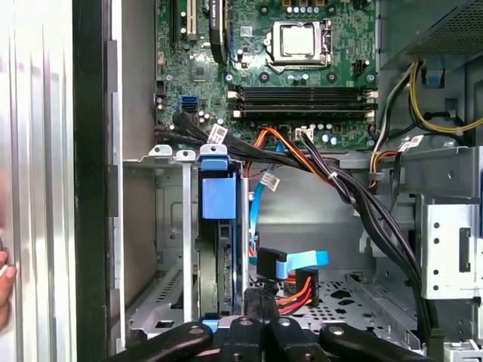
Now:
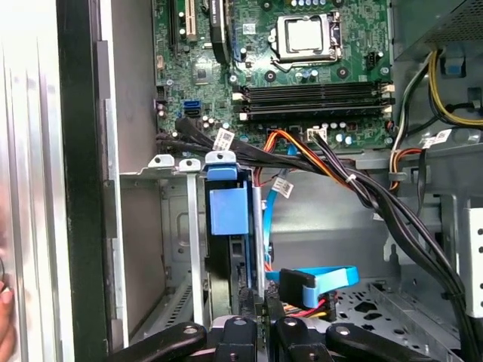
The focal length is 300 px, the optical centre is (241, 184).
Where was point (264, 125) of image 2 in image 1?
[256, 123]
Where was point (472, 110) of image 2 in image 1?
[448, 119]
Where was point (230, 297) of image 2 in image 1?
[216, 275]
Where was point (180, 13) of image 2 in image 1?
[182, 13]
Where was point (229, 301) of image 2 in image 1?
[216, 278]
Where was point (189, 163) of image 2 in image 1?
[185, 153]
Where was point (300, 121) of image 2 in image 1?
[290, 120]
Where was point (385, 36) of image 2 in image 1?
[372, 46]
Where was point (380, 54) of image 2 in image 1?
[367, 62]
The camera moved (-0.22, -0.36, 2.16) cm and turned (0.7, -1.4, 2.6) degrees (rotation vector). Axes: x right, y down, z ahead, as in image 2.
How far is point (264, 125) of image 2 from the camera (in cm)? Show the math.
Match in image 1: (256, 123)
Lens distortion: small
With the camera's turn undone = (256, 123) rotated by (-0.7, 1.4, -2.6) degrees = (261, 126)
Shift in x = 261 − 264 = -3 px, too small to triangulate
Estimated depth ≈ 30.7 cm
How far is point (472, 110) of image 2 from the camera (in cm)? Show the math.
Match in image 1: (448, 119)
Lens distortion: small
With the camera's turn undone = (448, 119) rotated by (-0.7, 1.4, -2.6) degrees = (455, 112)
Shift in x = 455 − 472 = -17 px
Pixels from centre = 455 − 241 = 214 px
Depth = (focal length × move right − pixels from centre × move ahead) / shift = (300 × (-0.22) − 214 × 2.16) / (-17) = (-66 − 462.24) / (-17) = -528.24 / (-17) = 31.1 cm
